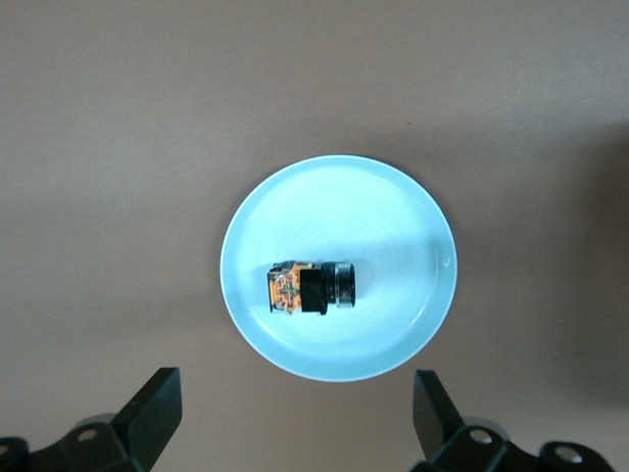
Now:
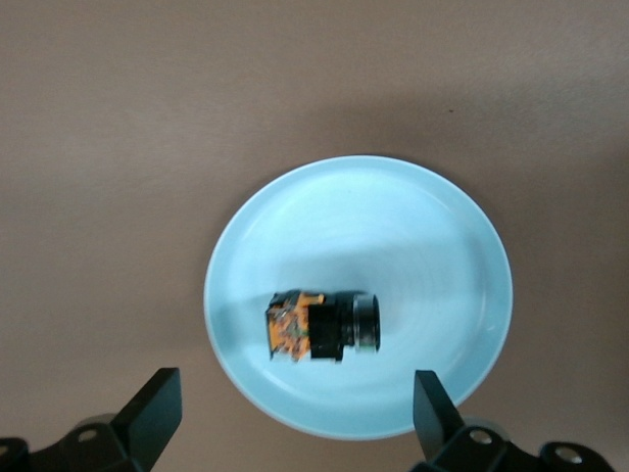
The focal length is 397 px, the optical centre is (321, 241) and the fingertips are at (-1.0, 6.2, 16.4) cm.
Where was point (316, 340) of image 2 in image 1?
[305, 297]
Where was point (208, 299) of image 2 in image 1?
[223, 267]
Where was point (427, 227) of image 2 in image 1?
[393, 212]
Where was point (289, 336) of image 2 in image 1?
[285, 294]
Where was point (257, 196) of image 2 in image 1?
[262, 185]
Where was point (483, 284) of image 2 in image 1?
[436, 258]
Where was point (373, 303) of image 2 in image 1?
[350, 269]
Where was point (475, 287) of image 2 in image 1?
[430, 261]
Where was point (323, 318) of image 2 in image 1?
[311, 280]
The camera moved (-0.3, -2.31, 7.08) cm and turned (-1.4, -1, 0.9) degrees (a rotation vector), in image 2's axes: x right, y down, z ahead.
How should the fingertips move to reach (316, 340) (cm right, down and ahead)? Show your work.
Same point in image 1: (305, 297)
Lens distortion: small
Without the rotation = (305, 297) rotated by (1.4, 1, -0.9) degrees = (313, 287)
Disparity in y = 287 - 340 = -53 px
Pixels from centre = 287 - 241 = 46 px
Depth = (focal length × move down - pixels from centre × move ahead) / disparity = (397 × (-2.31) - 46 × 7.08) / (-53) = (-917.07 - 325.68) / (-53) = -1242.75 / (-53) = 23.4 cm
Right of the camera = (x - centre x) × depth / focal length = (316 - 321) × 23.4 / 397 = -0.3 cm
Down from the camera = (y - centre y) × depth / focal length = (340 - 241) × 23.4 / 397 = 5.8 cm
Offset = (right, down, depth) - fingertips = (-0.3, 5.8, 23.4) - (-1.0, 6.2, 16.4) = (0.7, -0.4, 7.0) cm
Between the fingers? no
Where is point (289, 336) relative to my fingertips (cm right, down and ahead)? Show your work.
Same point in image 1: (285, 294)
Lens distortion: small
Without the rotation = (285, 294) rotated by (1.4, 1, -0.9) degrees = (293, 285)
Disparity in y = 285 - 336 = -51 px
Pixels from centre = 285 - 241 = 44 px
Depth = (focal length × move down - pixels from centre × move ahead) / disparity = (397 × (-2.31) - 44 × 7.08) / (-51) = (-917.07 - 311.52) / (-51) = -1228.59 / (-51) = 24.1 cm
Right of the camera = (x - centre x) × depth / focal length = (289 - 321) × 24.1 / 397 = -1.9 cm
Down from the camera = (y - centre y) × depth / focal length = (336 - 241) × 24.1 / 397 = 5.8 cm
Offset = (right, down, depth) - fingertips = (-1.9, 5.8, 24.1) - (-1.0, 6.2, 16.4) = (-0.9, -0.4, 7.7) cm
Between the fingers? no
